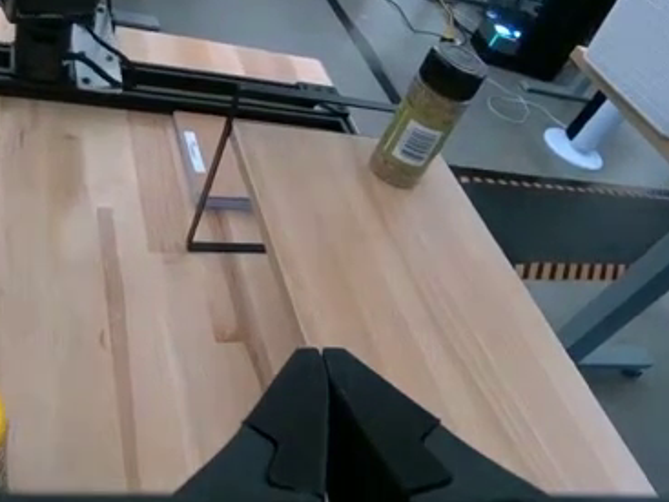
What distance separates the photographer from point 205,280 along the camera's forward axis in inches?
21.42

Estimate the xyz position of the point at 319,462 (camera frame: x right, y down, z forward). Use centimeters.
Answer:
(-0.2, 2.3, 6.3)

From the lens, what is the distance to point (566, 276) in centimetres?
232.2

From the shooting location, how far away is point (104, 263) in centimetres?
51.0

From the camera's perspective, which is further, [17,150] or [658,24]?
[658,24]

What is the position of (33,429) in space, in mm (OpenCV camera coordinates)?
(-210, 125, 387)

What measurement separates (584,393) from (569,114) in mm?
3339

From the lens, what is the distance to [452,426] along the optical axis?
1.126ft

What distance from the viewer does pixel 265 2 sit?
2956mm

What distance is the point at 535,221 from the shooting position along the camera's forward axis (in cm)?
250.8

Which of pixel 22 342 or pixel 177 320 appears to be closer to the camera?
pixel 22 342

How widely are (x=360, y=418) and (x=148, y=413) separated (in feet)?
1.299

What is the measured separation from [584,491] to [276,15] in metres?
2.897

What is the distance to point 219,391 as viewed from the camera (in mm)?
469

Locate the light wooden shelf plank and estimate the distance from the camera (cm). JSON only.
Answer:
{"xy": [414, 334], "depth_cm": 38.1}

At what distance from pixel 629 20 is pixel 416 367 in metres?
1.080

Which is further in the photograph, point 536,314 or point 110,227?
point 110,227

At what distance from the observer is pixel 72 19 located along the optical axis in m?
0.590
